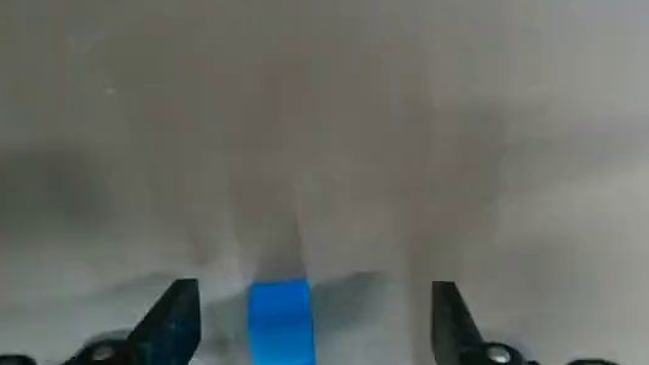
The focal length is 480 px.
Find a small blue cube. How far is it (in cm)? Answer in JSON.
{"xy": [280, 306], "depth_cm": 15.3}
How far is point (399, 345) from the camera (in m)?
0.181
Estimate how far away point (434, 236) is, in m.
0.164
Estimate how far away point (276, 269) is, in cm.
16.3
